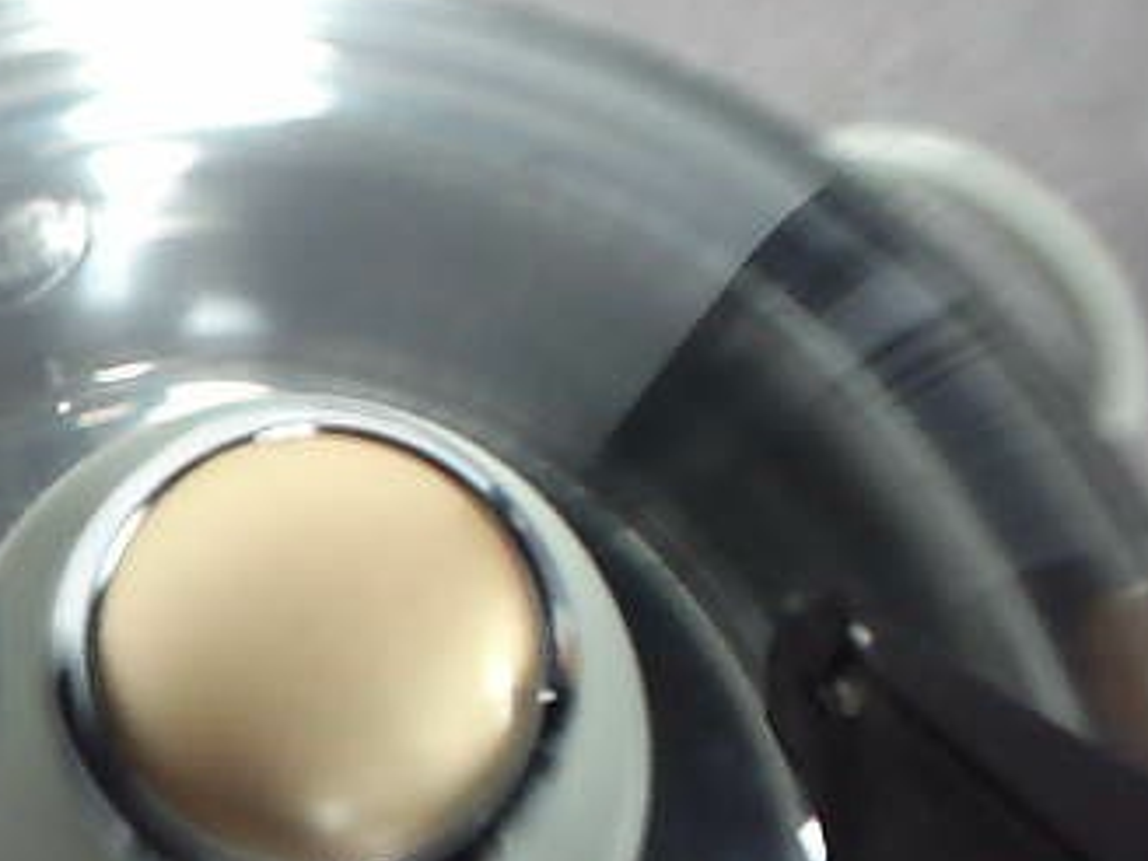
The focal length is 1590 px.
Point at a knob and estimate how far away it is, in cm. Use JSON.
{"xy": [320, 687], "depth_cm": 13.7}
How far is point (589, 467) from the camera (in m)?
0.280
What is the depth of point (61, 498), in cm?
15.6
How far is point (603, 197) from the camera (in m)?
0.245
